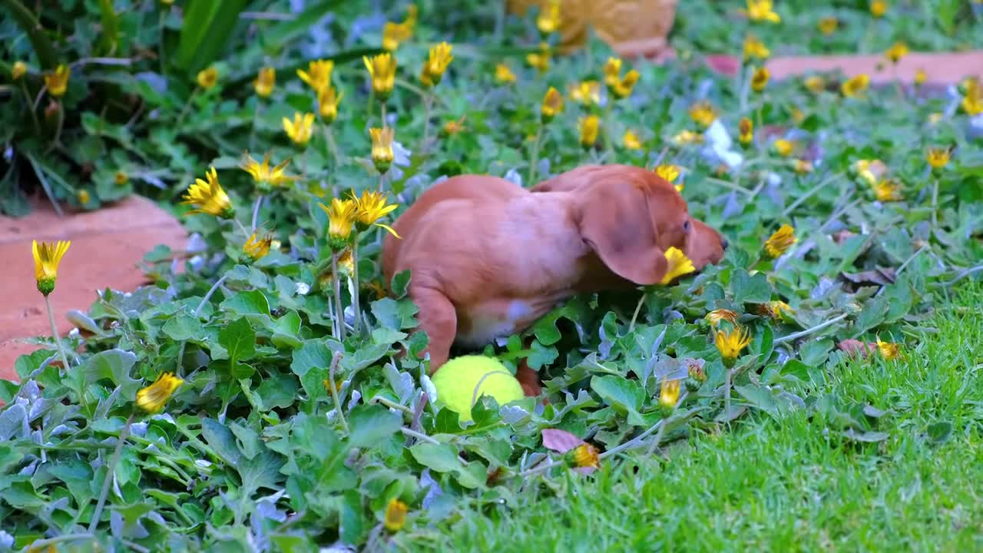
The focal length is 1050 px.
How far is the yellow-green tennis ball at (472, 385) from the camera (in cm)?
230.5
